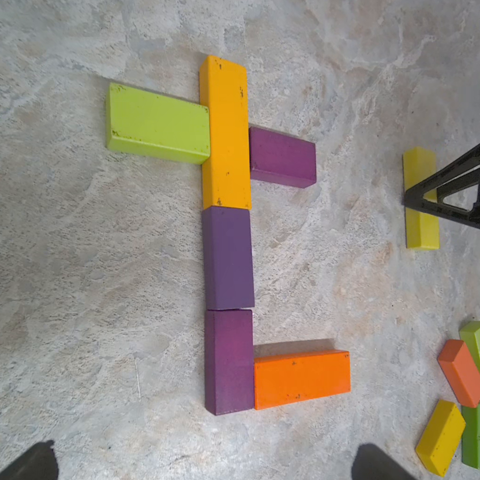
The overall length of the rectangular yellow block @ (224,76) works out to 8.9 centimetres.
